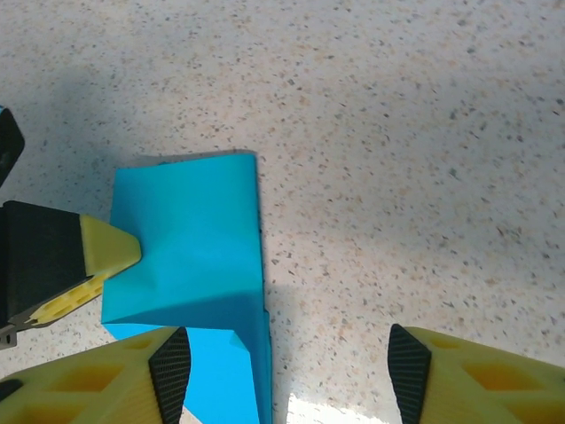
### Give me the depth of point 302,20. Answer in meters. Roughly is fine. Digits only.
0.23

### Give me the depth of point 43,178. Answer in meters. Roughly is fine. Digits only.
0.29

### Give me the depth of point 193,141. Answer in meters. Roughly is fine. Digits only.
0.24

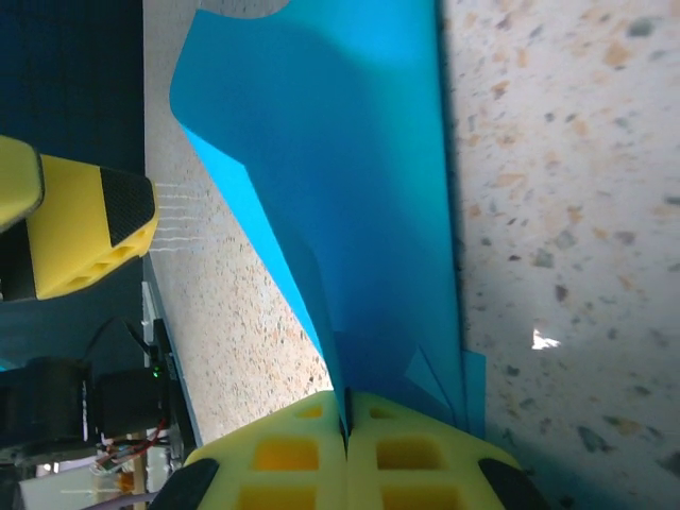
### Give me the depth of point 527,220. Answer in meters. Roughly is fine. Digits only.
0.07

### Give me the depth of point 232,436. Answer in meters. Roughly is fine. Digits only.
0.07

### Give me the depth of point 275,403. Answer in meters. Roughly is fine. Digits only.
0.17

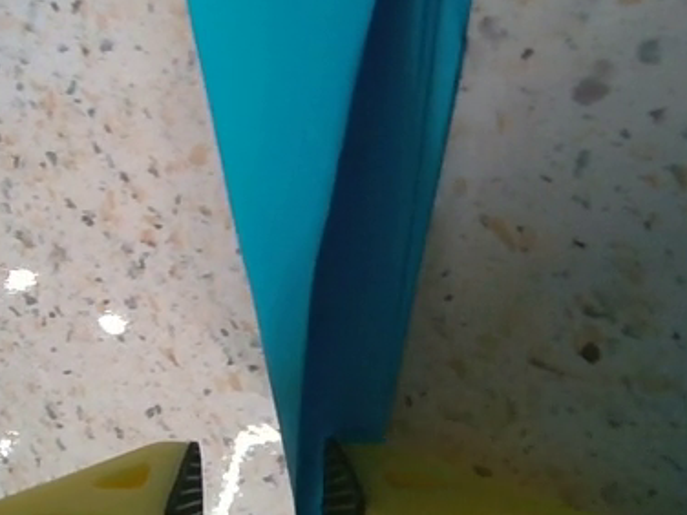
### Give me the depth of point 576,238. Answer in meters. Roughly is fine. Digits only.
0.08

### Give me the depth of point 616,178. Answer in meters. Roughly is fine. Digits only.
0.07

### Give me the depth of point 315,506. Answer in meters. Roughly is fine. Digits only.
0.10

